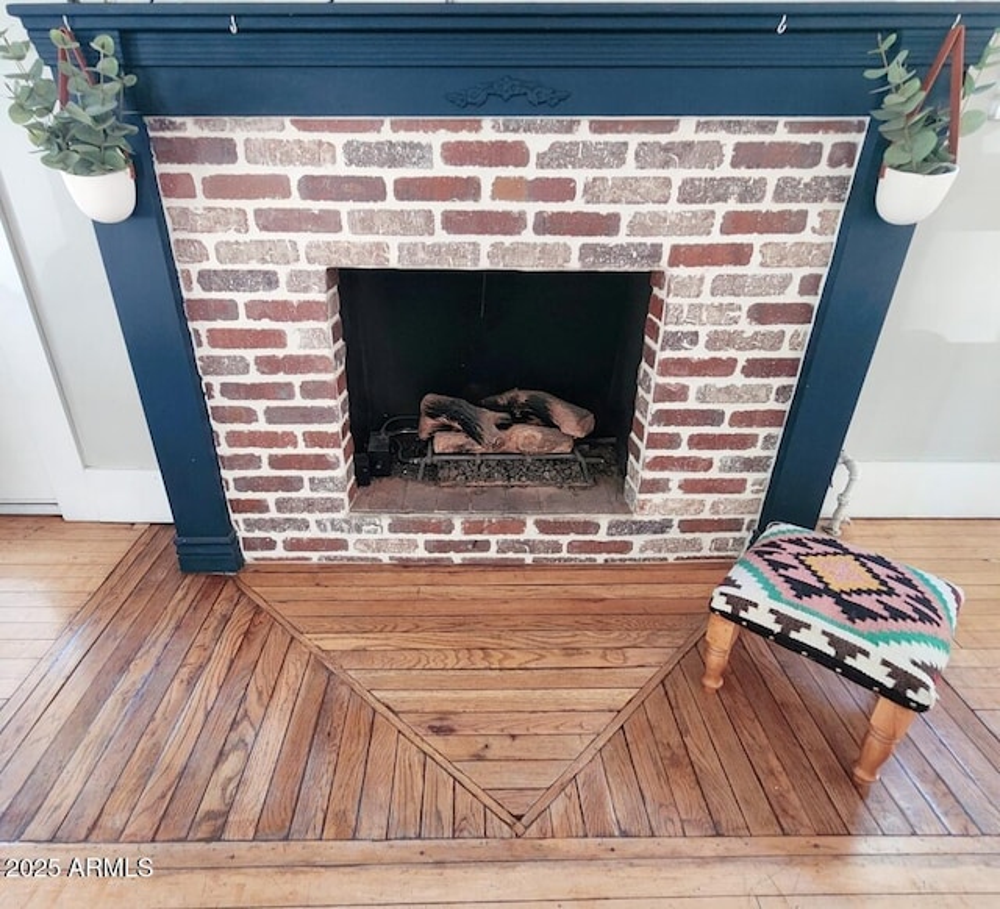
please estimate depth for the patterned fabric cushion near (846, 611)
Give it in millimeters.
1471 mm.
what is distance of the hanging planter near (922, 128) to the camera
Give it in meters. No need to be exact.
1.46 m.
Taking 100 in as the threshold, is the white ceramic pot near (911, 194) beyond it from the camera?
No.
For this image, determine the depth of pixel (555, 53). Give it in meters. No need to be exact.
1.47 m.
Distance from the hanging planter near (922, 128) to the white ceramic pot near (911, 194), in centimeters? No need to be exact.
11 cm.
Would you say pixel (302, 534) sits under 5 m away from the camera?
Yes.
